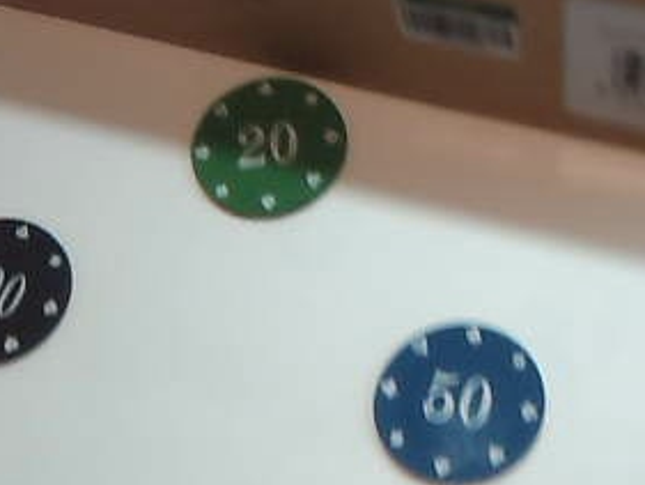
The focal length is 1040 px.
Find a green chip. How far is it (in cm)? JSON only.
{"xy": [272, 136], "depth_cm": 25.8}
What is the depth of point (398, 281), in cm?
24.5
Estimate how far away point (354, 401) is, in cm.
23.7
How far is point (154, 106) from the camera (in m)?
0.266
